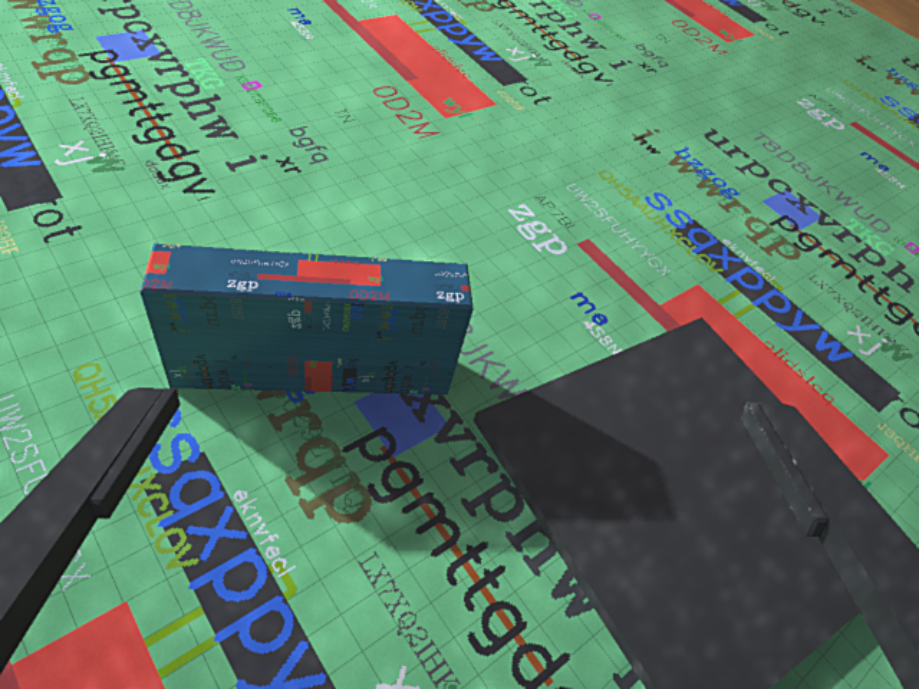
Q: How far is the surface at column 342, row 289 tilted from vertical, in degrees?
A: 90
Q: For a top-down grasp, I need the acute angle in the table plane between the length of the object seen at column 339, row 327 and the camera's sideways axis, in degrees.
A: 5
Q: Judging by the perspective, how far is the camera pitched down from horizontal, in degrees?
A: 51
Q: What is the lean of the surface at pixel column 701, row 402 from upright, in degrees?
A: 90
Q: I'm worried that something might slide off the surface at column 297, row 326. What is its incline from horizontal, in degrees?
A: 90
